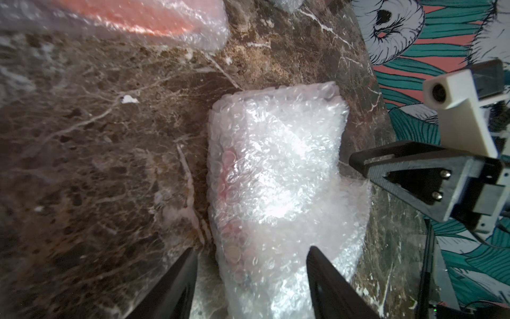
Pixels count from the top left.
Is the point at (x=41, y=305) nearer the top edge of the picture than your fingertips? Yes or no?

no

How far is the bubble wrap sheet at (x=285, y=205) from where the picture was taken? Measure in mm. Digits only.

133

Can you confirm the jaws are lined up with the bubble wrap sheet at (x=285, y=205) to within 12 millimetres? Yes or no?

no

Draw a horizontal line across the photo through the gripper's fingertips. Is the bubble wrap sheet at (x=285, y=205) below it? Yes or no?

no

